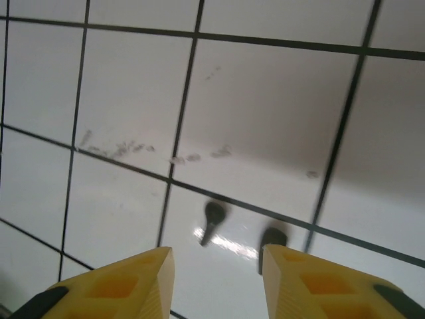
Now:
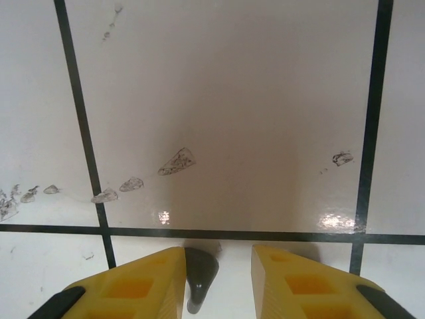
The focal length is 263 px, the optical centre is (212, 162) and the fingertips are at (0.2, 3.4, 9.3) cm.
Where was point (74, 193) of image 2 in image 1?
[161, 154]
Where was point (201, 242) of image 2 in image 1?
[220, 202]
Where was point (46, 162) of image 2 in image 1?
[153, 132]
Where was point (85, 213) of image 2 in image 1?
[163, 167]
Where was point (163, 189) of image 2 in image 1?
[210, 166]
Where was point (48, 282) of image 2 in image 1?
[126, 203]
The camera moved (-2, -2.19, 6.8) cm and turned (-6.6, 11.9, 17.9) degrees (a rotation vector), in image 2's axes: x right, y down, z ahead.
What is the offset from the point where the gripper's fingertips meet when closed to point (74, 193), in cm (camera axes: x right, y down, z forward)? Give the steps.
Same point in image 1: (161, 154)
Lens distortion: small
Without the rotation = (161, 154) rotated by (6.6, -11.9, -17.9) degrees = (96, 149)
Shift in y = 149 − 193 = -44 px
Pixels from centre = 149 − 162 = -13 px
Depth = (focal length × move down − pixels from centre × move ahead) ÷ shift = (263 × (-2.19) − (-13) × 6.8) ÷ (-44) = (-575.97 − (-88.4)) ÷ (-44) = -487.57 ÷ (-44) = 11.1 cm
Right of the camera = (x − centre x) × depth ÷ focal length = (74 − 212) × 11.1 ÷ 263 = -5.8 cm
Down from the camera = (y − centre y) × depth ÷ focal length = (193 − 162) × 11.1 ÷ 263 = 1.3 cm
From the fingertips = (right, down, depth) − fingertips = (-5.8, 1.3, 11.1) − (0.2, 3.4, 9.3) = (-6.0, -2.1, 1.8) cm
Between the fingers? no
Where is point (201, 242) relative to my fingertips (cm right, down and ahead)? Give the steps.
Same point in image 1: (220, 202)
Lens distortion: small
Without the rotation = (220, 202) rotated by (6.6, -11.9, -17.9) degrees = (173, 176)
Shift in y = 176 − 242 = -66 px
Pixels from centre = 176 − 162 = 14 px
Depth = (focal length × move down − pixels from centre × move ahead) ÷ shift = (263 × (-2.19) − 14 × 6.8) ÷ (-66) = (-575.97 − 95.2) ÷ (-66) = -671.17 ÷ (-66) = 10.2 cm
Right of the camera = (x − centre x) × depth ÷ focal length = (201 − 212) × 10.2 ÷ 263 = -0.4 cm
Down from the camera = (y − centre y) × depth ÷ focal length = (242 − 162) × 10.2 ÷ 263 = 3.1 cm
From the fingertips = (right, down, depth) − fingertips = (-0.4, 3.1, 10.2) − (0.2, 3.4, 9.3) = (-0.6, -0.3, 0.9) cm
Between the fingers? maybe
